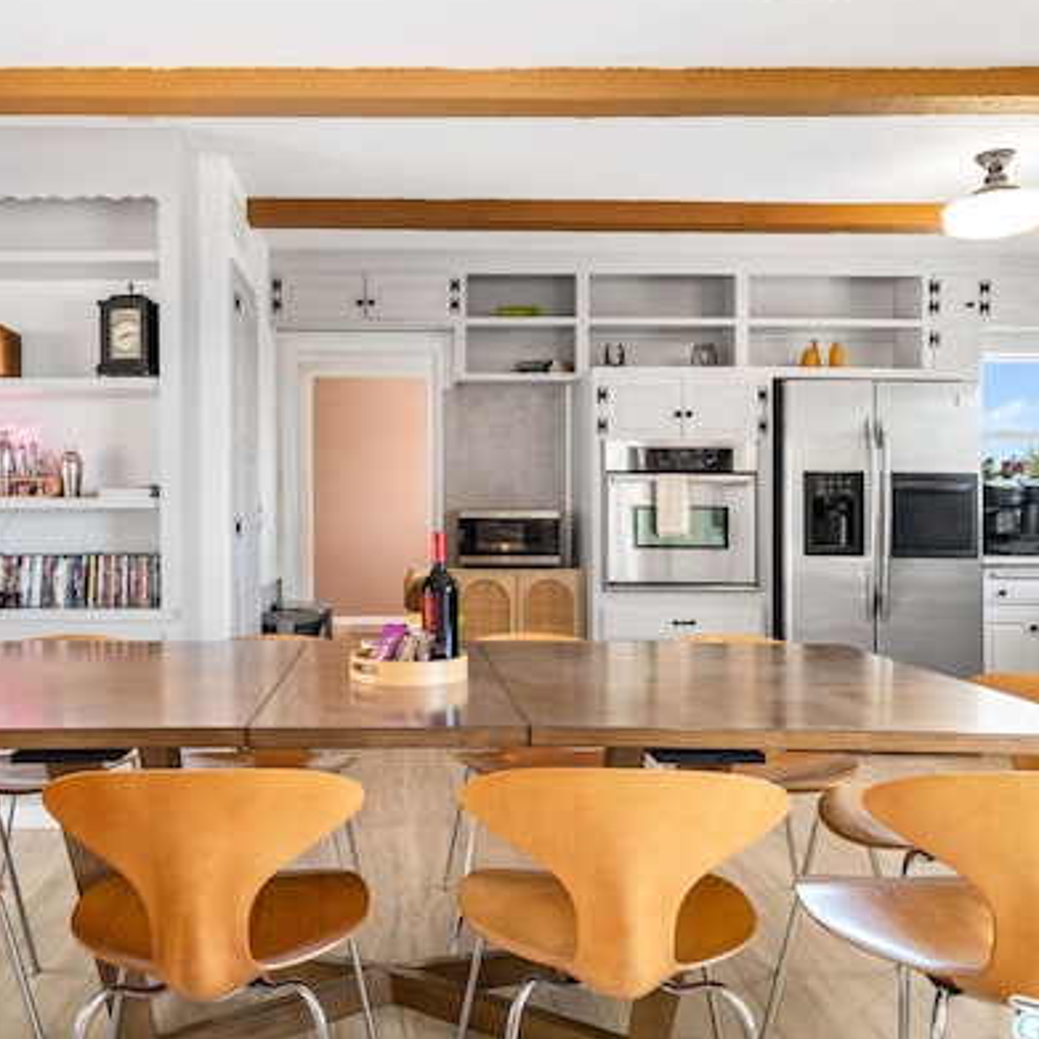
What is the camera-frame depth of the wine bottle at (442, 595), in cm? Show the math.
Edge pixels: (440, 531), (440, 659)
Physical size across the line of sight ≈ 28.8 cm
Apparent size = 659 - 531 = 128 px
Focal length ≈ 1050 px
Distance = focal length · physical size / apparent size = 1050 · 28.8 / 128 = 236.2 cm
